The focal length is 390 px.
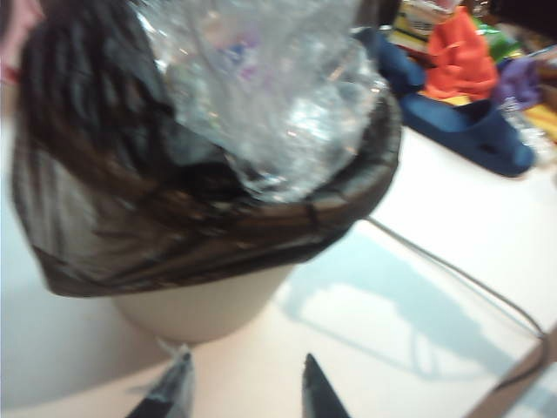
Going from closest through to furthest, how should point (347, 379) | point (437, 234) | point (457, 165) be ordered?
point (347, 379)
point (437, 234)
point (457, 165)

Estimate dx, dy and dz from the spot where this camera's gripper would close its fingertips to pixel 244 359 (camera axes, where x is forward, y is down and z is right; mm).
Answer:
(320, 118, -35)

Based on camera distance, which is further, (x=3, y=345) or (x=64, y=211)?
(x=3, y=345)

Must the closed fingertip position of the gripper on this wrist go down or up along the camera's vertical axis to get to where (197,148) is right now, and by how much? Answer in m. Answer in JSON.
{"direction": "up", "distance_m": 0.068}

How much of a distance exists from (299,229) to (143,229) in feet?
0.27

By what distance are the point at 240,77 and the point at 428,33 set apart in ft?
2.46

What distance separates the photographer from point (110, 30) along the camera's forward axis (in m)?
0.22

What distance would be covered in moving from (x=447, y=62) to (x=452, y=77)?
0.04 metres

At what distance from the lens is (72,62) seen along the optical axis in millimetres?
210

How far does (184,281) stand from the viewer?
0.21m

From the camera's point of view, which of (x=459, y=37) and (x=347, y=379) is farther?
(x=459, y=37)

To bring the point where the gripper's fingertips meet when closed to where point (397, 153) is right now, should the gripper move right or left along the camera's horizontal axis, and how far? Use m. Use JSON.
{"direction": "right", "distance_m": 0.087}

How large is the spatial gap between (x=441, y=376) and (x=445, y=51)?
0.64m

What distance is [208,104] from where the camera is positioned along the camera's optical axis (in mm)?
214

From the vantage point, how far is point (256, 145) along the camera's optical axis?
0.22 m

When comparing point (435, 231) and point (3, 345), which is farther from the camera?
point (435, 231)

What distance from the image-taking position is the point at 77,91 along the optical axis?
0.660ft

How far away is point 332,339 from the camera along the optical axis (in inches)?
17.98

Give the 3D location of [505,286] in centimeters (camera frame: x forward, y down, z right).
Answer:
(58.1, 11.1, 32.1)

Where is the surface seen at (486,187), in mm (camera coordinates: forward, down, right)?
(718, -41, 363)

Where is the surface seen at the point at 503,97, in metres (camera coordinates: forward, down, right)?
(0.881, -0.249, 0.483)

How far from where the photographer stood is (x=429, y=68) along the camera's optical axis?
0.86m

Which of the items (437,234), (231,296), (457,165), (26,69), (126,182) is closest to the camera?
(126,182)

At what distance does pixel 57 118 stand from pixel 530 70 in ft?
3.27

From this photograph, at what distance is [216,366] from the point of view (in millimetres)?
404

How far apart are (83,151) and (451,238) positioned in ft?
1.82

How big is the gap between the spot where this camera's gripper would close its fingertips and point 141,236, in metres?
0.12
